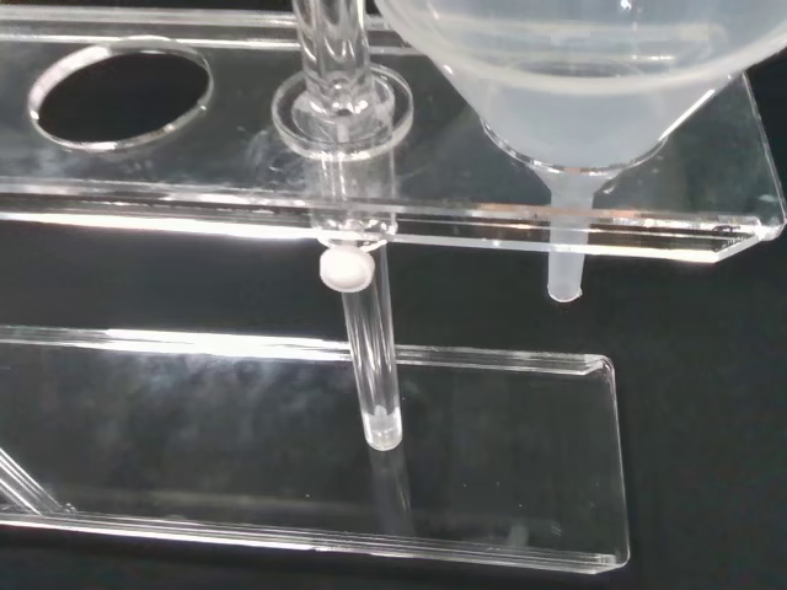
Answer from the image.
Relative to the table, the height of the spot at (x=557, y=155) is 7.3 inches.
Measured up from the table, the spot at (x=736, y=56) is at 8.5 inches.
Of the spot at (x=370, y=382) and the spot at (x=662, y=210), the spot at (x=370, y=382) is lower.
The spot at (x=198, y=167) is 7.0 inches above the table.
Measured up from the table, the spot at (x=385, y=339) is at 3.3 inches.
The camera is 11.5 inches above the table.
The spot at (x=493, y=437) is 0.0 inches above the table.
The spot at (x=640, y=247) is 6.7 inches above the table.
